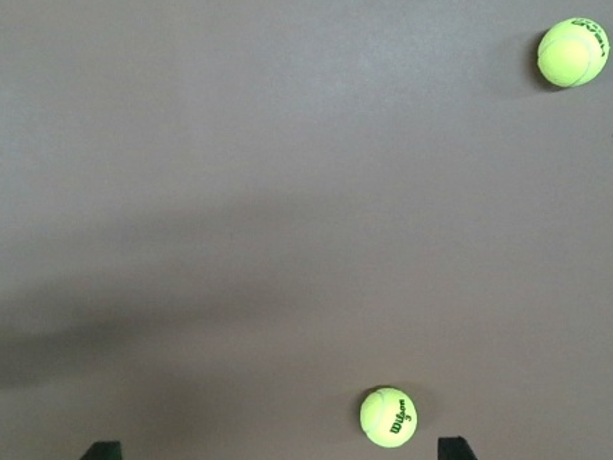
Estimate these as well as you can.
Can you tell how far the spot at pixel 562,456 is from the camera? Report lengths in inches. Approx. 26.9 inches.
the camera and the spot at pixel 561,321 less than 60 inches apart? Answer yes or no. Yes.
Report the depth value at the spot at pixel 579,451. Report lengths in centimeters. Approx. 68.2 centimeters.
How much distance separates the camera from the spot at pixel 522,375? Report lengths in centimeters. Approx. 66.0 centimeters.
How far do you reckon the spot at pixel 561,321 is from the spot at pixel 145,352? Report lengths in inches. Approx. 20.3 inches.
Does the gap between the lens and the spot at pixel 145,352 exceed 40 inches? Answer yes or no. No.
